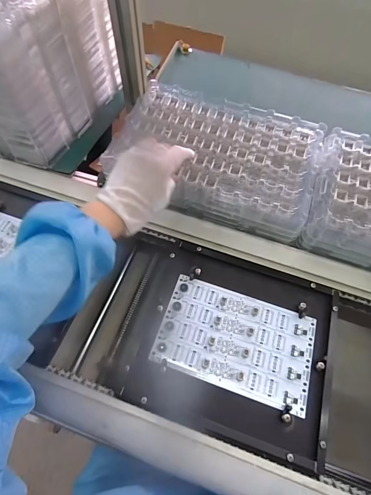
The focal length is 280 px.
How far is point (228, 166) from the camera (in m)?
0.458
